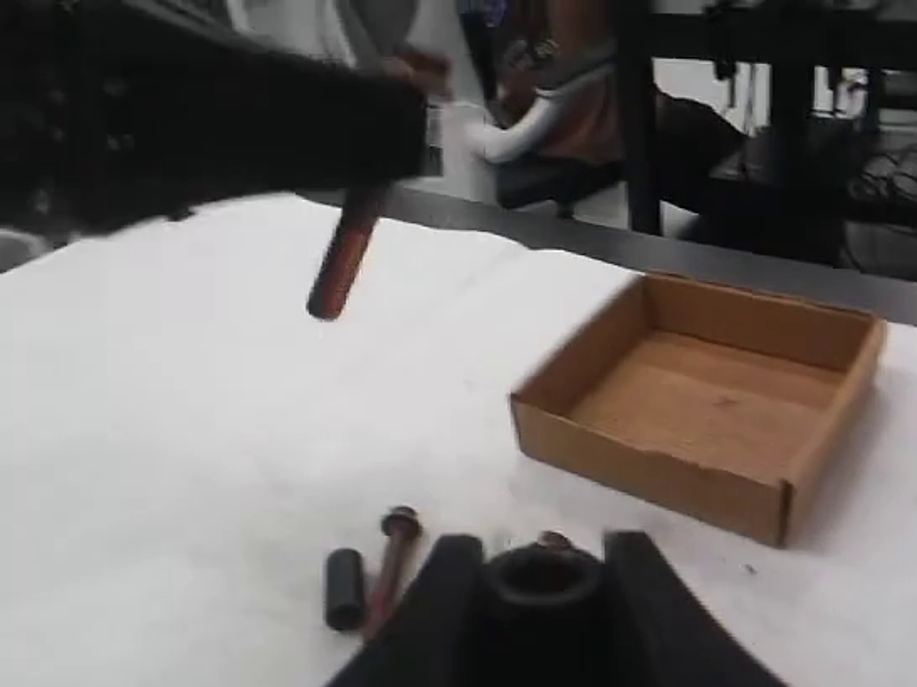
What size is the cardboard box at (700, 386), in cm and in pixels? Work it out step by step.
Actual size ≈ 15.7 cm
Edge pixels: (569, 338), (839, 437)
Size in the image = √((839 - 569)² + (437 - 338)²) = 288 px
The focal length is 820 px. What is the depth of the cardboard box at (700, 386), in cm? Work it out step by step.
Distance = focal length × actual size / size in the image = 820 × 15.7 / 288 = 44.7 cm
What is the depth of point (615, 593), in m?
0.10
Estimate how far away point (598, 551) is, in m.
0.39
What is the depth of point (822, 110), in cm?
194.4
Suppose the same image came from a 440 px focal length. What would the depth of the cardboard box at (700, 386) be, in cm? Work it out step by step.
Distance = focal length × actual size / size in the image = 440 × 15.7 / 288 = 24.0 cm
